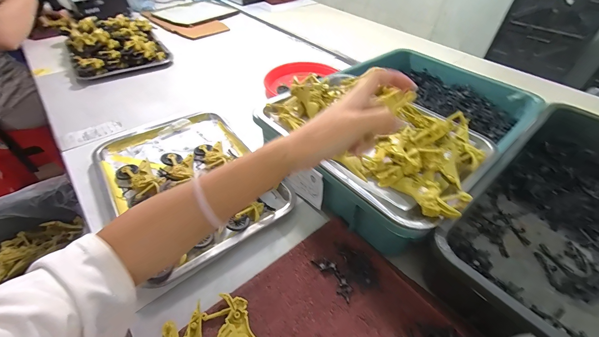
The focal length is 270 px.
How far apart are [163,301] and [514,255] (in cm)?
50.2

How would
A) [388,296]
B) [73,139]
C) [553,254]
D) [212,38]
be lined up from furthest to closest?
[212,38]
[73,139]
[553,254]
[388,296]

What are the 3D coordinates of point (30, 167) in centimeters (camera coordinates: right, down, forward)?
(-123.7, -0.2, 123.0)

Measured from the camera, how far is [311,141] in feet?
0.812

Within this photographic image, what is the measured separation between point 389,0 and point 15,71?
2.301 m

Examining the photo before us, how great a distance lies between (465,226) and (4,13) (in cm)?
134.8

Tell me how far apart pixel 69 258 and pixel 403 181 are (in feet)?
1.207

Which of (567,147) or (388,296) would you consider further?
(567,147)

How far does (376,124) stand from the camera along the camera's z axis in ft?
0.807

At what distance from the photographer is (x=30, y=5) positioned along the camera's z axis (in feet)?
2.851

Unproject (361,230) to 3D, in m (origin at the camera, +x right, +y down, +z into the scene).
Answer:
(0.093, 0.093, 0.403)

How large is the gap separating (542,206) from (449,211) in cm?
28.6

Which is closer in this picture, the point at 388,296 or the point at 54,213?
the point at 388,296

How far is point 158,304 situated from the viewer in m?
0.345

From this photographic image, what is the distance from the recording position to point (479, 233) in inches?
16.77

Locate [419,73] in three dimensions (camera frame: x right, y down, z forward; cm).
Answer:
(31.3, -24.7, 69.7)

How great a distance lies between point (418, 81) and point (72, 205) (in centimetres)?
90.7

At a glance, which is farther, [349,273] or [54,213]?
[54,213]

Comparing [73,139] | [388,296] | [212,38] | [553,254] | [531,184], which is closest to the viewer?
[388,296]

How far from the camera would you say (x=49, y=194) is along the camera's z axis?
61.2cm

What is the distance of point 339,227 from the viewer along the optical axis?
16.71 inches

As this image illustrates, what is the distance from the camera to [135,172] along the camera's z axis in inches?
18.89

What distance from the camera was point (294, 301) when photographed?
1.141ft
